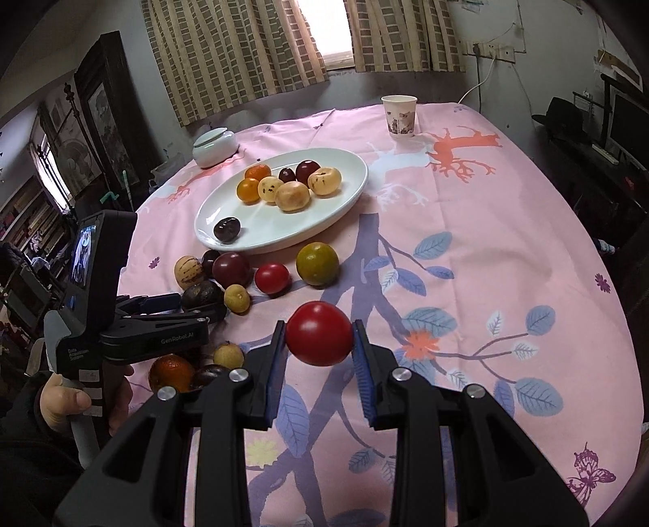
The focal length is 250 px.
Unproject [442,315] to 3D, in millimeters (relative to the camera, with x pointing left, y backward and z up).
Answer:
(-95, -177, -40)

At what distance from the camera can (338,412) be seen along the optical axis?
0.149 meters

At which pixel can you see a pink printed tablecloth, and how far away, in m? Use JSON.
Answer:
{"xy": [467, 227], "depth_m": 0.231}

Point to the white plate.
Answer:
(345,195)

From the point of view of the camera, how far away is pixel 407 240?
0.805 ft

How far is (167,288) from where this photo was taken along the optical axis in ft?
0.947

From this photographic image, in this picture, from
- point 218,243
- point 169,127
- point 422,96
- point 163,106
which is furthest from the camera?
point 169,127

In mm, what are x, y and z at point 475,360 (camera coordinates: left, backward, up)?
(-109, -142, -68)

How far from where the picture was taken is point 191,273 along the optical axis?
25.4 centimetres

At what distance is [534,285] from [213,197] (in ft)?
1.465

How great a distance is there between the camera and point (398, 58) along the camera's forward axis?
701 mm

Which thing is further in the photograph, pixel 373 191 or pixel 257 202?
pixel 257 202

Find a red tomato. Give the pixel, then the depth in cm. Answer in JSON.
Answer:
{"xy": [319, 333], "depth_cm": 10.9}

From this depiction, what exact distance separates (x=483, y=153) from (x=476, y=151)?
13mm

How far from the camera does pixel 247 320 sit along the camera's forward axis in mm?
227

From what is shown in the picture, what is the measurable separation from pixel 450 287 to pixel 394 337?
0.222 ft

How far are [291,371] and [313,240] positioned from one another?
0.494 feet

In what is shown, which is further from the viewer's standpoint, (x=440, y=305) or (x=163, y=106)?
(x=163, y=106)

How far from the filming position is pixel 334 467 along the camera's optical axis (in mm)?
119

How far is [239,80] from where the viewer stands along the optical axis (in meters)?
0.918
